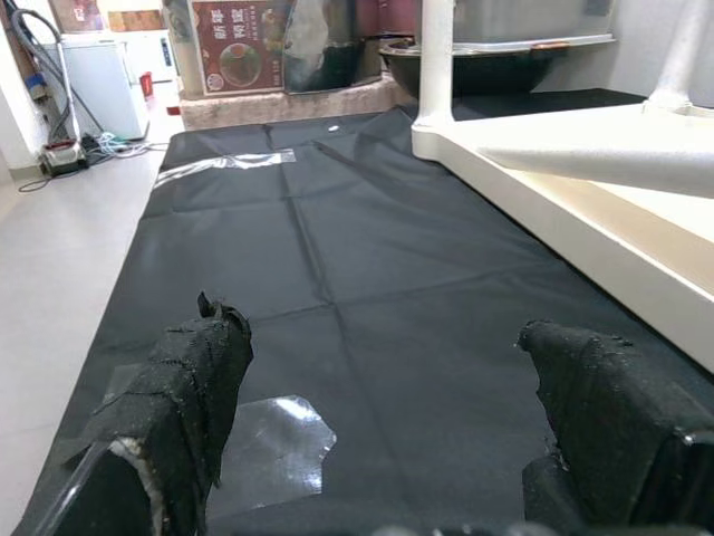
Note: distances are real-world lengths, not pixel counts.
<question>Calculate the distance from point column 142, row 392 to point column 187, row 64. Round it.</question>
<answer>110 cm.</answer>
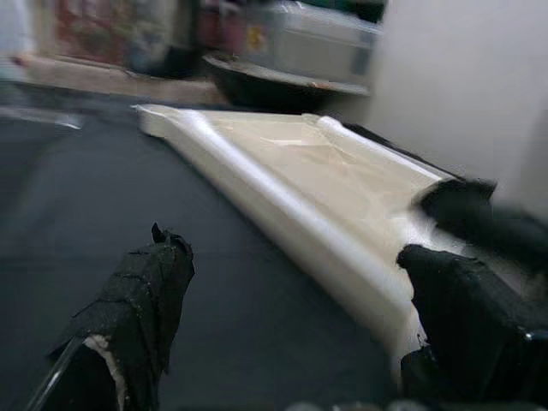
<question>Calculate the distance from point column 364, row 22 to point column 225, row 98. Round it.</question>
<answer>37 cm.</answer>
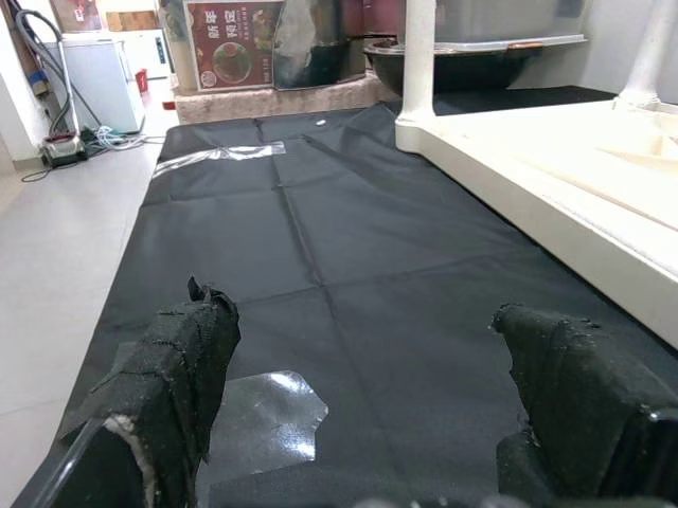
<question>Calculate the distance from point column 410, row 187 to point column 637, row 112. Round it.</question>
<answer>38 cm.</answer>
